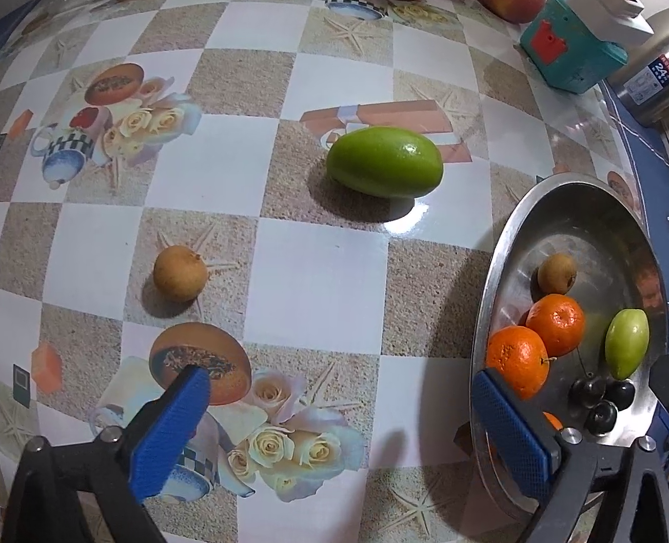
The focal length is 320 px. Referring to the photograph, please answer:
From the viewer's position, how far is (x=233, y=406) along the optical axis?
13.6 cm

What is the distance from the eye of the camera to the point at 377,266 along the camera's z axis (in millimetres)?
157

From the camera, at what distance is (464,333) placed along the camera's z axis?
15.8 centimetres

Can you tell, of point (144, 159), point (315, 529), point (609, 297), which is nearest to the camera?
point (315, 529)

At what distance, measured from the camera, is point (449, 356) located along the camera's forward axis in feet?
0.507

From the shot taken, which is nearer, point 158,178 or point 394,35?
point 158,178

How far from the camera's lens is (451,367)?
154 millimetres

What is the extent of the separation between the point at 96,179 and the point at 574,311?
0.287m

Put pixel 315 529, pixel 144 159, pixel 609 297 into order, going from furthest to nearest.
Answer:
pixel 609 297 > pixel 144 159 > pixel 315 529

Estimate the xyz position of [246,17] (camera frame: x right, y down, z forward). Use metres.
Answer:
(-0.067, -0.192, 0.174)

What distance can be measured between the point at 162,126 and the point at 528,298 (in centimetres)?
24.4

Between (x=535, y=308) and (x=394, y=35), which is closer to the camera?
(x=535, y=308)

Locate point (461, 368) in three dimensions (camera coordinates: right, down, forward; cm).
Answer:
(6.8, 5.2, 15.4)

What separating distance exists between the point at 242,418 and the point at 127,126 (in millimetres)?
183

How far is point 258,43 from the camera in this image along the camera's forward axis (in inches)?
6.74

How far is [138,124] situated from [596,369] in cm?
36.0

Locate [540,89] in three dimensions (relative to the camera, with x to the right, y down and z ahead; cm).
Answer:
(18.9, -16.8, 20.7)

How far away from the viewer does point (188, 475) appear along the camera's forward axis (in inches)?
4.89

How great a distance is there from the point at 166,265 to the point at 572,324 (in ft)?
0.673

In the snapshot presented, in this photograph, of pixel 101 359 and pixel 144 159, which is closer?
pixel 101 359

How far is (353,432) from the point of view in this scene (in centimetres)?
14.1

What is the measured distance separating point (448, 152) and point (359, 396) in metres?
0.149

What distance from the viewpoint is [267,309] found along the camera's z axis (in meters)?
0.146
